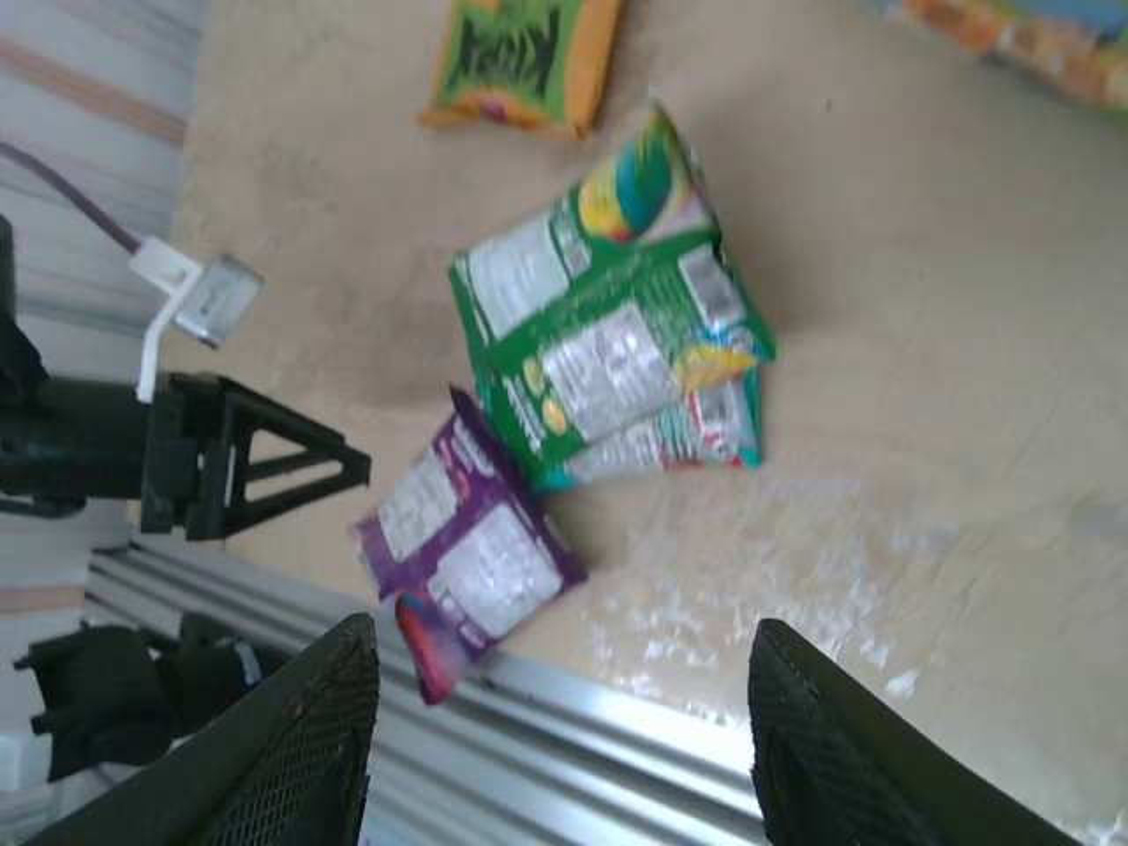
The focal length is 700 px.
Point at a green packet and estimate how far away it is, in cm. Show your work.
Location: (605, 309)
Edge pixels: (552, 208), (655, 411)
Size in the image = sqrt((655 - 552)^2 + (411 - 208)^2) = 228 px
True size ≈ 11.5 cm
Depth = focal length * true size / size in the image = 700 * 11.5 / 228 = 35.3 cm
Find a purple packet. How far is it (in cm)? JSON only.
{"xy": [467, 554], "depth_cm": 39.6}
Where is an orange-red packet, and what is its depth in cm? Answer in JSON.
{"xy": [522, 62], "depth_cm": 42.2}
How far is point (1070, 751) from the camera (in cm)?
26.2
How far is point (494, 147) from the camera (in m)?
0.469
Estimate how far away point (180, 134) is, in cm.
78.6
